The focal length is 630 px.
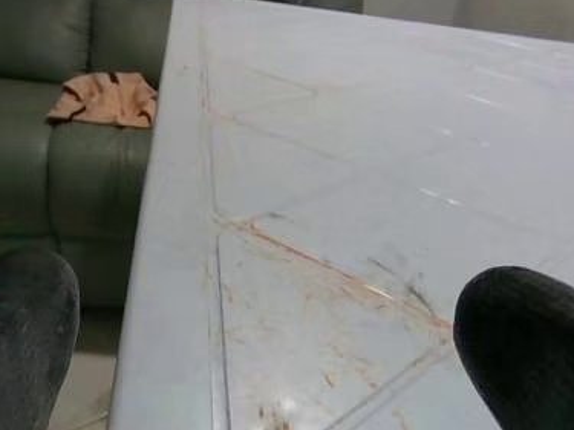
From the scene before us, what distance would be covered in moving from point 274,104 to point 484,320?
1.283ft

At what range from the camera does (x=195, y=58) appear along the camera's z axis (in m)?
0.558

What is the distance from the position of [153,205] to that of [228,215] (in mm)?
37

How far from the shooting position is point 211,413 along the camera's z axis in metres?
0.191

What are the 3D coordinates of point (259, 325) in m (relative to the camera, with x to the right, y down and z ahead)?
(-0.011, 0.042, 0.235)

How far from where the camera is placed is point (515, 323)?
3.57 inches

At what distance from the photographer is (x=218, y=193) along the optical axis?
0.325 m

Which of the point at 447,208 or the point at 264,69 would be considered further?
the point at 264,69

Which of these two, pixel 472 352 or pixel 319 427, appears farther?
pixel 319 427

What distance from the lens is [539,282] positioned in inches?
3.71

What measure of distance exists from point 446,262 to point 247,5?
23.04 inches

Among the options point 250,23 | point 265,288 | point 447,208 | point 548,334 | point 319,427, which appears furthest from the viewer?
point 250,23

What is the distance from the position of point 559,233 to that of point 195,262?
0.674 feet

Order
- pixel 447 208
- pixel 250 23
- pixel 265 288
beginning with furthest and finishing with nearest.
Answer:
pixel 250 23, pixel 447 208, pixel 265 288

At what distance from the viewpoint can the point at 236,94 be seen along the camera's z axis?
19.04 inches

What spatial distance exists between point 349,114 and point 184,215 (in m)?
0.222

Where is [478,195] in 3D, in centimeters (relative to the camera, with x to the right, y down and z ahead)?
(11.2, -1.1, 38.1)

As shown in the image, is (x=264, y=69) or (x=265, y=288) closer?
(x=265, y=288)

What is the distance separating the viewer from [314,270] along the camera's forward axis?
0.276m

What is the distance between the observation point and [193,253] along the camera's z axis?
0.270 m

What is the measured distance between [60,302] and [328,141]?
0.345 meters

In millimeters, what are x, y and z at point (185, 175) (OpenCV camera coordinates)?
(-55, -22, 338)

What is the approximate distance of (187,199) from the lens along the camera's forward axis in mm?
313
